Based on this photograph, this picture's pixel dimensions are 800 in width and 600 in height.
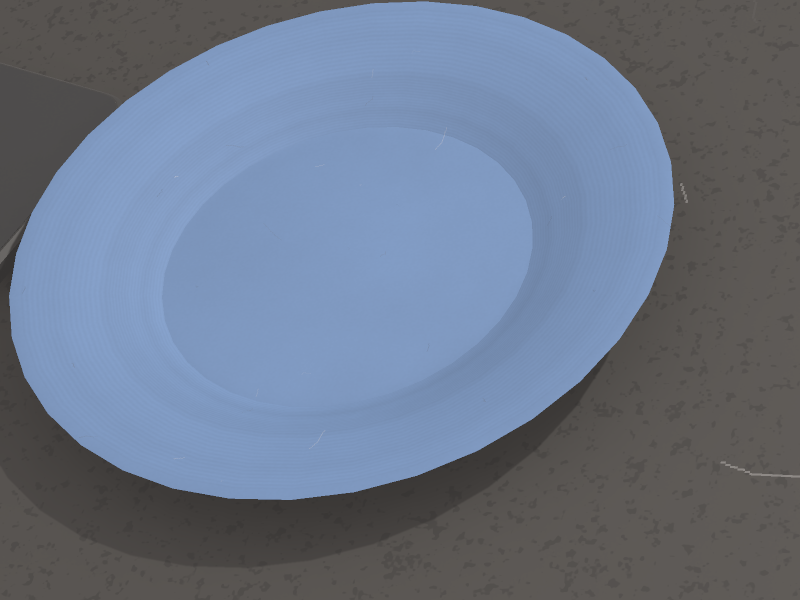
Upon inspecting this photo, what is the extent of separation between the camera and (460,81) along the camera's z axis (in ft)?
2.316

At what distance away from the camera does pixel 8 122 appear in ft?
2.423

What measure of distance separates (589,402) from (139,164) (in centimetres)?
15.3

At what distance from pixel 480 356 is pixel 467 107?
90mm

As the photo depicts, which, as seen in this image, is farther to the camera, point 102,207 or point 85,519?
point 102,207

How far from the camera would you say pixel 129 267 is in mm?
688

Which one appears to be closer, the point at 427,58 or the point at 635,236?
the point at 635,236

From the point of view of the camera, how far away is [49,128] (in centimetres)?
73.3

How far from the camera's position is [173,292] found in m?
0.684

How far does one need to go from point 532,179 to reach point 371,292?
53 millimetres

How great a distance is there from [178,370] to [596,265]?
4.33 inches

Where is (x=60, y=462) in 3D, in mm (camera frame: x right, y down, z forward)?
(-86, 41, 657)

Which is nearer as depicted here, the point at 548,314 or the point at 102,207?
the point at 548,314

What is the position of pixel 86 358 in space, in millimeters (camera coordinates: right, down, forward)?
(-80, 15, 662)

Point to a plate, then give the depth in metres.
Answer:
[341,250], 0.681 metres

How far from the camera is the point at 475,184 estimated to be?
0.687 meters

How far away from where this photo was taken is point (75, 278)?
68.3 cm

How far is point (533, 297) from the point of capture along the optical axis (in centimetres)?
65.1
